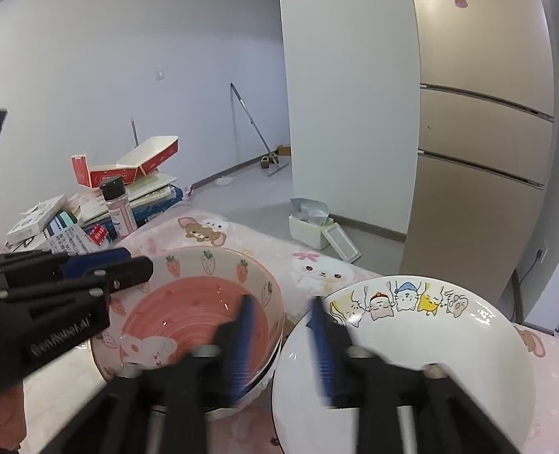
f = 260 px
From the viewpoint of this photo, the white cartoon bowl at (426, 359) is 0.16 m away.
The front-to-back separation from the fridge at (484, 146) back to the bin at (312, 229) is 0.88 m.
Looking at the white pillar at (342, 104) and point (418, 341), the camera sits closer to point (418, 341).
